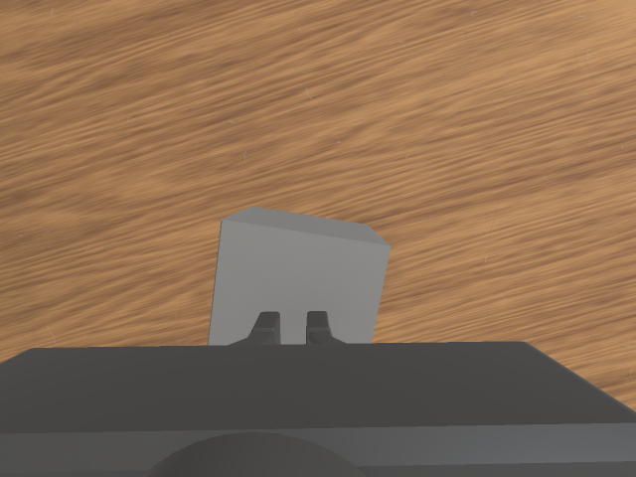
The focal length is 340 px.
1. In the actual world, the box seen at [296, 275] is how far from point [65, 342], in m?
Roughly 0.222 m.
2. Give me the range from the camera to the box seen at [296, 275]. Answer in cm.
Roughly 17.1 cm.
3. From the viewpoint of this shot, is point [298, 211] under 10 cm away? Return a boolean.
False
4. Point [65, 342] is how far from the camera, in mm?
Roughly 266 mm.
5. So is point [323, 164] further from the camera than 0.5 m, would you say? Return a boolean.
False
